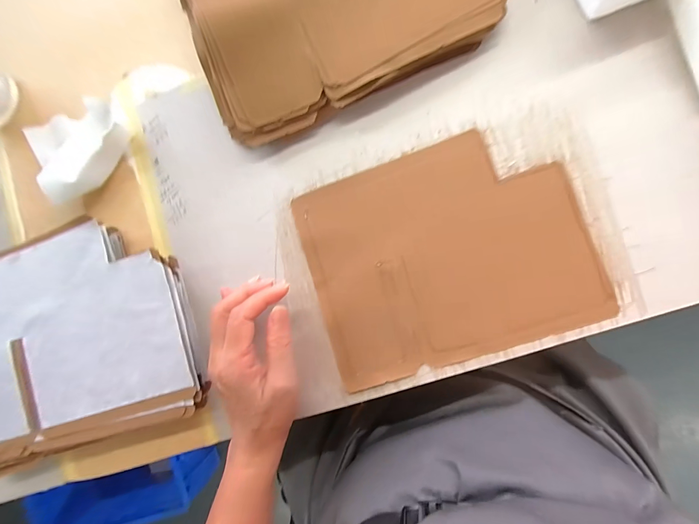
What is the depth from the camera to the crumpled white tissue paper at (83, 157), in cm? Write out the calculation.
Edges: (36, 178), (128, 131)
Physical span across the line of sight ~ 10.9 cm
Span in pixels = sqrt((128 - 36)**2 + (178 - 131)**2) = 103 px
Focal length ~ 320 px
Depth = focal length * physical span / span in pixels = 320 * 10.9 / 103 = 33.9 cm
